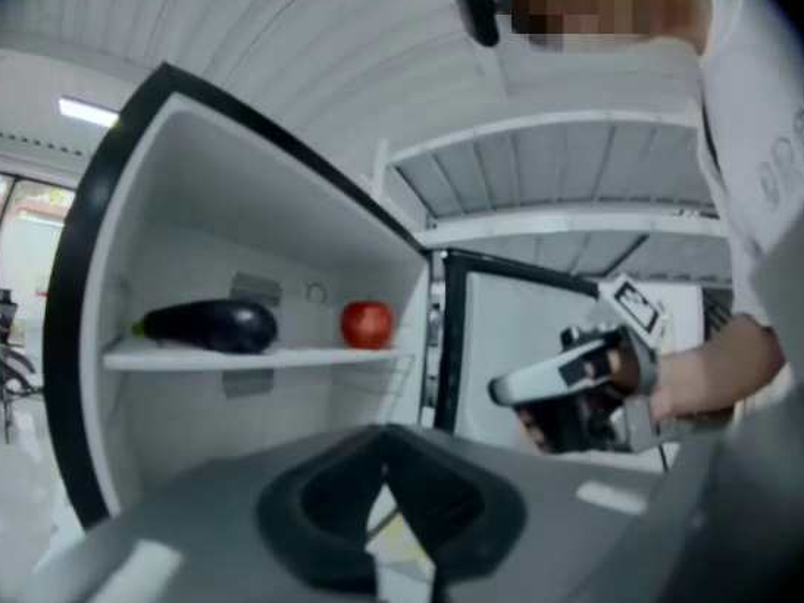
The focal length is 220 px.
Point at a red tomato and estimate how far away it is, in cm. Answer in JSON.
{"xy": [368, 325], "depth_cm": 28.8}
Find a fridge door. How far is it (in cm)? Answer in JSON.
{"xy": [540, 334], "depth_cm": 36.5}
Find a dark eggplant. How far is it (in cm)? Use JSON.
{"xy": [210, 325], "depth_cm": 13.8}
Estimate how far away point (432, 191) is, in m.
1.06
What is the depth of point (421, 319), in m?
0.36
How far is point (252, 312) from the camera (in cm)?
14.4
